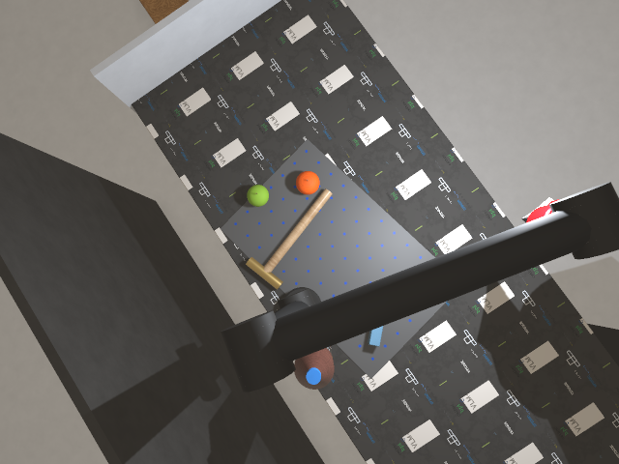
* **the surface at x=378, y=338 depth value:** 119.3 cm
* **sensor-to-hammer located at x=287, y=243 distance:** 123.2 cm
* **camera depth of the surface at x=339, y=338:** 63.4 cm
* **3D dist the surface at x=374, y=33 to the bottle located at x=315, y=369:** 183.1 cm
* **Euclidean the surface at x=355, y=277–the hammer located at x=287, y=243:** 20.6 cm
